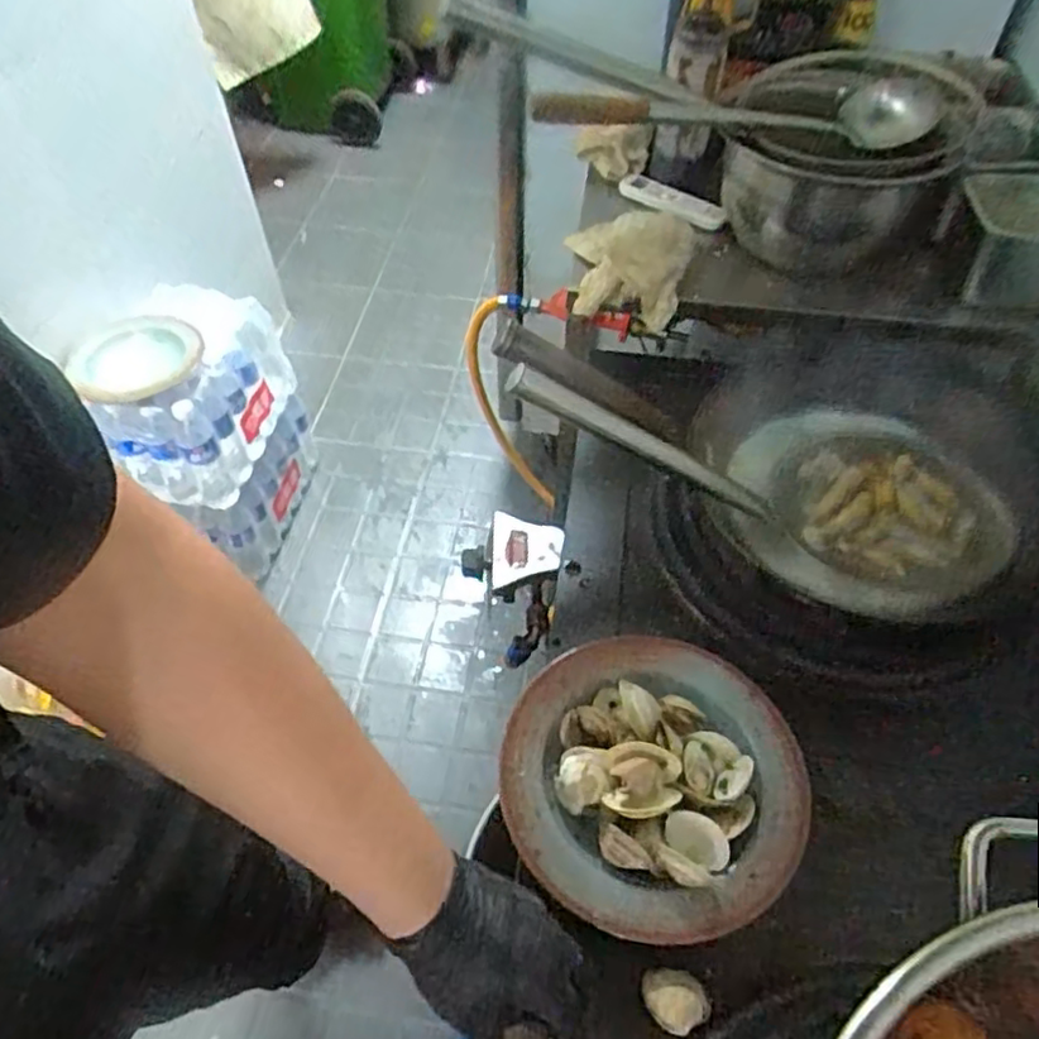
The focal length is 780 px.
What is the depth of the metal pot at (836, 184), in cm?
91.8
